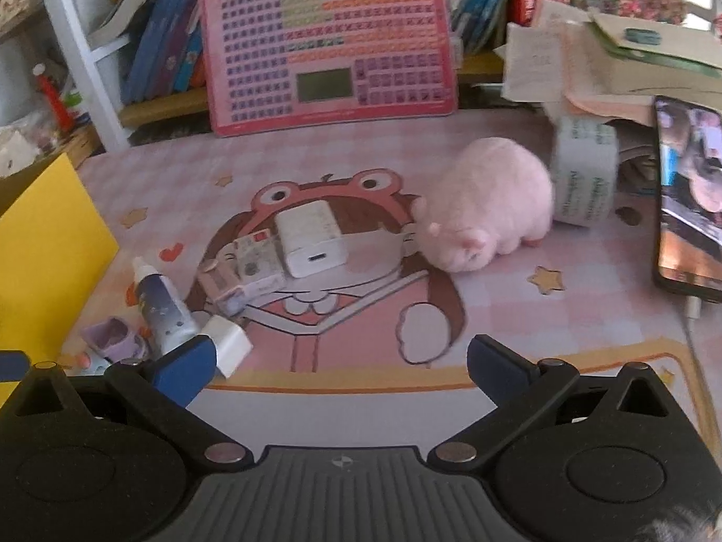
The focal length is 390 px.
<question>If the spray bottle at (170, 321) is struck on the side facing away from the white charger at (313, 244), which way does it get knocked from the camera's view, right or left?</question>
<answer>right</answer>
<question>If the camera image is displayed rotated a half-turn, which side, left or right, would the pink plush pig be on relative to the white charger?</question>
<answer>left</answer>
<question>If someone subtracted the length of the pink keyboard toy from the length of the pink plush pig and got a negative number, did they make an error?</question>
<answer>no</answer>
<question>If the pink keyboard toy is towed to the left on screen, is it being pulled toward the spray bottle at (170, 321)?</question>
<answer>yes</answer>
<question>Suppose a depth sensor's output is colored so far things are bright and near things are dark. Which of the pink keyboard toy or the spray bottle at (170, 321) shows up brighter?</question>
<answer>the pink keyboard toy</answer>
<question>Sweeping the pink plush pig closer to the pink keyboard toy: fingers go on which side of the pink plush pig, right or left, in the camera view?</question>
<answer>right</answer>
